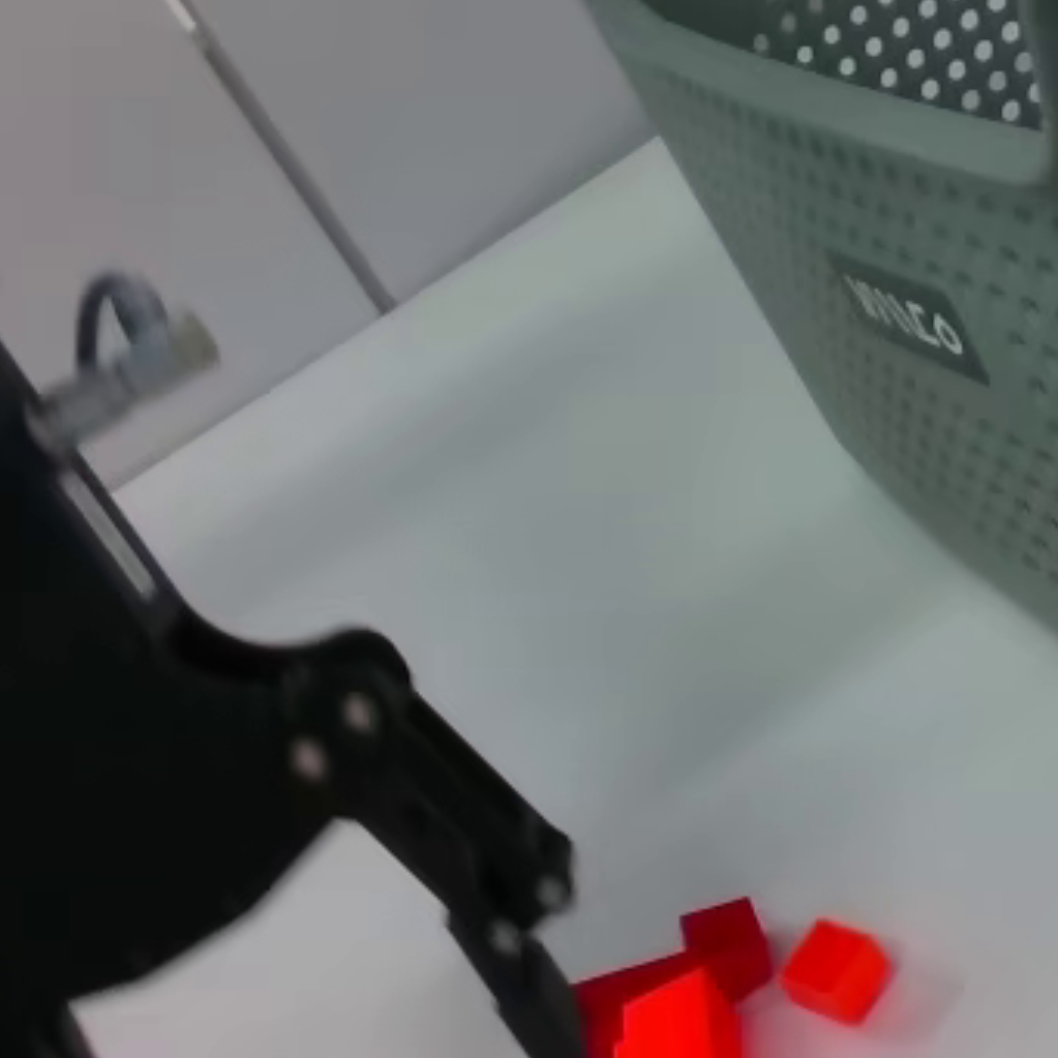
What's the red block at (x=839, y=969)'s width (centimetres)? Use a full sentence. Edge to edge, the red block at (x=839, y=969) spans 1.9 centimetres.
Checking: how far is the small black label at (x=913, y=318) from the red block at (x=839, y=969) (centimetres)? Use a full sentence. The small black label at (x=913, y=318) and the red block at (x=839, y=969) sit about 12.9 centimetres from each other.
